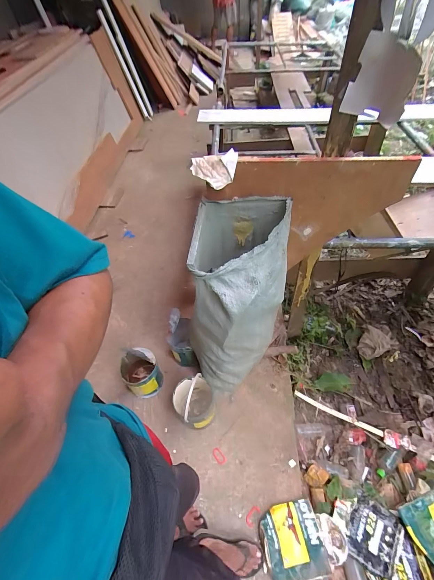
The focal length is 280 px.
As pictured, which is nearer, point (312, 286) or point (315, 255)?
point (315, 255)

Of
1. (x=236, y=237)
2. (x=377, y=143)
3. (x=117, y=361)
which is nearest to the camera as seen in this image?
(x=236, y=237)

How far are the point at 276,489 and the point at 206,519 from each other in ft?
0.921

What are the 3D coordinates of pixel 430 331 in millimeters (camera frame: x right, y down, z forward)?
(1189, 228, 1541)

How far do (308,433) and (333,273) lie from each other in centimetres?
86.6

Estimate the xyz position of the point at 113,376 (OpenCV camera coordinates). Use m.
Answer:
(-0.524, 0.438, 1.399)

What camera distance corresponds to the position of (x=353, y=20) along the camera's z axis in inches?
22.89

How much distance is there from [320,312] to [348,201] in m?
0.792

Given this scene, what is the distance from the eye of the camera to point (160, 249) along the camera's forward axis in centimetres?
190.7

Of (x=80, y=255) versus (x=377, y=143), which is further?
(x=377, y=143)

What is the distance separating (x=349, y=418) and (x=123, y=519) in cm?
128.0

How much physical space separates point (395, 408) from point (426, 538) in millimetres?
488

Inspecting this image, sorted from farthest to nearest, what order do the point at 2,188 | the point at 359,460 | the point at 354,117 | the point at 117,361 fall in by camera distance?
the point at 117,361, the point at 359,460, the point at 354,117, the point at 2,188

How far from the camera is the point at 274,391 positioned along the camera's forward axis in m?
1.321

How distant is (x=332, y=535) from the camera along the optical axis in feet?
3.147

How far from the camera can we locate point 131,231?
201.6cm

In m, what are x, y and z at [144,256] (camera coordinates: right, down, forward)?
(-0.496, -0.229, 1.887)

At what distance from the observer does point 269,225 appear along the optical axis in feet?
3.118

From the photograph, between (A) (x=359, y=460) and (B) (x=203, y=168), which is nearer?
(B) (x=203, y=168)

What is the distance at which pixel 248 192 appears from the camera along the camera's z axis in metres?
0.882

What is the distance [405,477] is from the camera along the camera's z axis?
3.839ft

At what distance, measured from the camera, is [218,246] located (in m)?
1.029

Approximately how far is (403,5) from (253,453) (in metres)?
1.371
